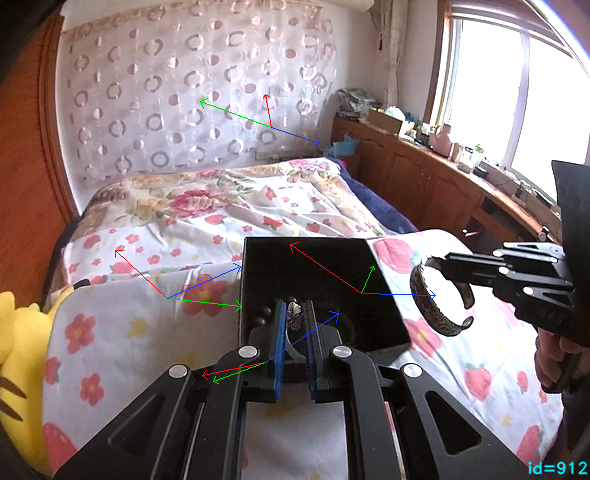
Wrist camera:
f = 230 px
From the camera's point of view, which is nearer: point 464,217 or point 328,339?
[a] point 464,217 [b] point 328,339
b
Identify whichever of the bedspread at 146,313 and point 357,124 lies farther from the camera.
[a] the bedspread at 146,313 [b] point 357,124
b
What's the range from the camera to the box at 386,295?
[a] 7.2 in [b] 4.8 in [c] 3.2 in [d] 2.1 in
a
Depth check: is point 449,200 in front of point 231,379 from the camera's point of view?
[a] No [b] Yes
a
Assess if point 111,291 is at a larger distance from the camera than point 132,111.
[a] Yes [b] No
b
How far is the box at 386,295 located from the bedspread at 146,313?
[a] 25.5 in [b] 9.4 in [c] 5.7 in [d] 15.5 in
b
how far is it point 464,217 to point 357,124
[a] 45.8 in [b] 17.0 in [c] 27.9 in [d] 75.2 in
a
